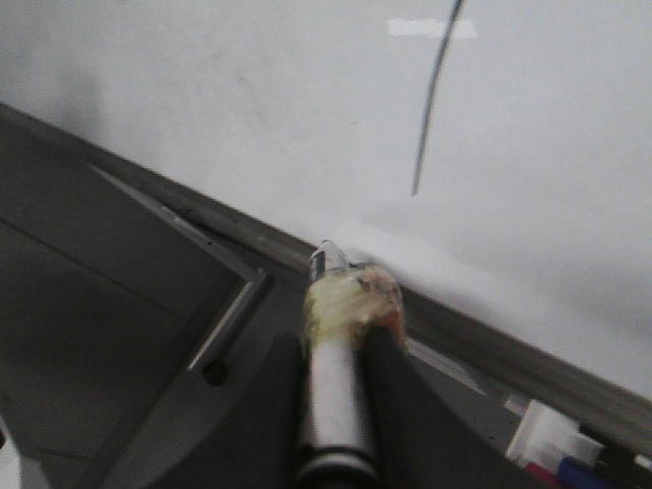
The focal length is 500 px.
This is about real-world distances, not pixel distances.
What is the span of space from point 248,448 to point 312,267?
0.081 m

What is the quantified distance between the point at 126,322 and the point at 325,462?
125.5 cm

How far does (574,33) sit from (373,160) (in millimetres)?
85

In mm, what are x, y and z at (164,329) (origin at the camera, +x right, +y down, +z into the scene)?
(-431, 249, 1304)

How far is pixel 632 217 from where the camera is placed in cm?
14.1

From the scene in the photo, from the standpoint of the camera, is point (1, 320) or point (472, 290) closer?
point (472, 290)

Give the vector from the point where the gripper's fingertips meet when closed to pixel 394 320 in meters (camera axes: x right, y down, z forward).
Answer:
(0.015, -0.011, 0.003)

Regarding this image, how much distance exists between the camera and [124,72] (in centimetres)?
33.5

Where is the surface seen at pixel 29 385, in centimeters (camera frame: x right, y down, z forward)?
(-66.2, 33.3, 110.7)

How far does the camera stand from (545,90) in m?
0.146

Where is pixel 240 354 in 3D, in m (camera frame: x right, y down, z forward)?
(-0.243, 0.327, 1.361)

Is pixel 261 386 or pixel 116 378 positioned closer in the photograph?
pixel 261 386

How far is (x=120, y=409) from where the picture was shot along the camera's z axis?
1.315 meters

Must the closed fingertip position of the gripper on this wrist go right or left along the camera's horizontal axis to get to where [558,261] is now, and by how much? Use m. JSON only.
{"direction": "right", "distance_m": 0.073}

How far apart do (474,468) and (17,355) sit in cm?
121.9

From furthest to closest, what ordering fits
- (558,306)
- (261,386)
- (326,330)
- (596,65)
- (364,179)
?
(364,179), (558,306), (596,65), (326,330), (261,386)

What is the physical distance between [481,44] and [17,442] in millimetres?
487

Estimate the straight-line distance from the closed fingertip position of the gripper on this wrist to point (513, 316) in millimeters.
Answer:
90

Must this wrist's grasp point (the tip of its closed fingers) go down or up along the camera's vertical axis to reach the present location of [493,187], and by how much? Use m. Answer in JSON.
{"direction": "up", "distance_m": 0.047}

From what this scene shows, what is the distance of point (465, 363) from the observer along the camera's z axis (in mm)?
195

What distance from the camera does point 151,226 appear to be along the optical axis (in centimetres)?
115.1

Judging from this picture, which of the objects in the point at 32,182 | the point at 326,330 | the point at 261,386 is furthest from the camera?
the point at 32,182

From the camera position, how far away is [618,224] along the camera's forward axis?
0.474 feet

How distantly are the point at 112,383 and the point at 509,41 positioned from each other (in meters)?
1.338

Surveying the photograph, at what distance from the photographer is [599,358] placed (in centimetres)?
16.2

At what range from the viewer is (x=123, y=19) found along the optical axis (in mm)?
311
